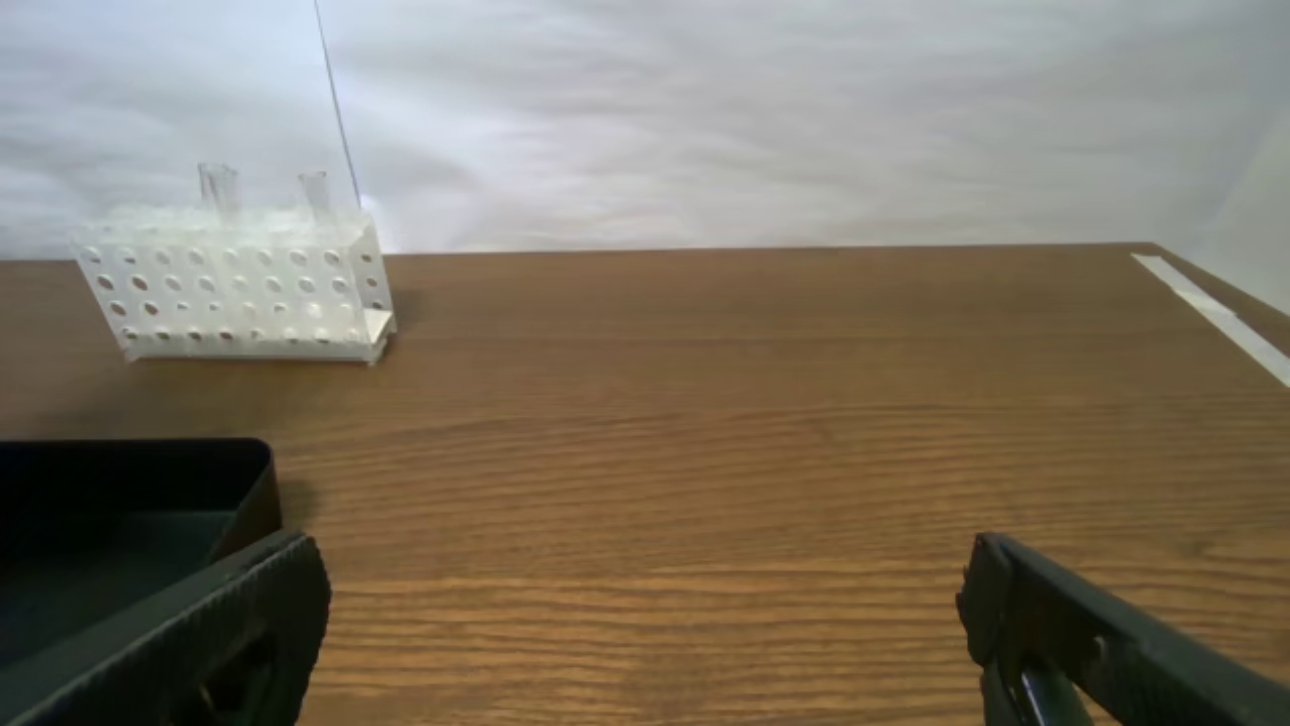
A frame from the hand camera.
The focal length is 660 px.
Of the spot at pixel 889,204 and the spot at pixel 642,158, the spot at pixel 889,204 is lower.
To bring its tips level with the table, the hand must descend 17.3cm.
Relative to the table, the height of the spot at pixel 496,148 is 9.8cm.
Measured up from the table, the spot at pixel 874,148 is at 9.6cm.
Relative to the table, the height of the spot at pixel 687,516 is 0.0cm.
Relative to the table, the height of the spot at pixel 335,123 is 12.1cm.
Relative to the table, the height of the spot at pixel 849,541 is 0.0cm.
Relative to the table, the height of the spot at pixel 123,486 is 2.0cm.
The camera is 25.3cm above the table.
